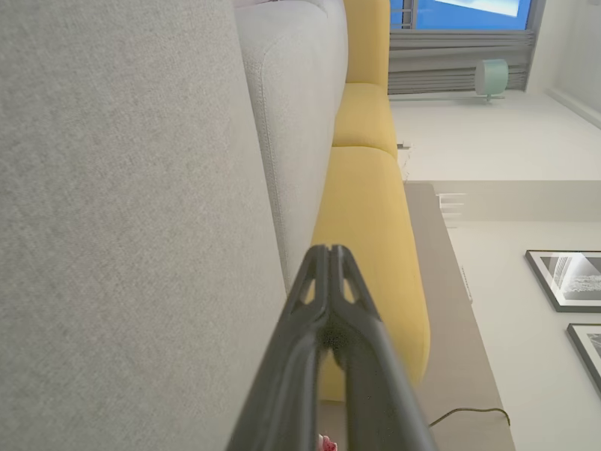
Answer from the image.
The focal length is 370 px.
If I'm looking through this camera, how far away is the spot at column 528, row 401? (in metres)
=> approx. 1.225 m
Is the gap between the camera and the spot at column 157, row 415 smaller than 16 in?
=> yes
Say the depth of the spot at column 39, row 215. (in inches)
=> approx. 5.8 in
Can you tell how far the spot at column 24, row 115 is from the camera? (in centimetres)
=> approx. 13.9 cm
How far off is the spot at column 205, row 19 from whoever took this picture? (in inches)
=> approx. 11.1 in
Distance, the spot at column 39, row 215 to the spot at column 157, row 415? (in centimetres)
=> approx. 14.5 cm
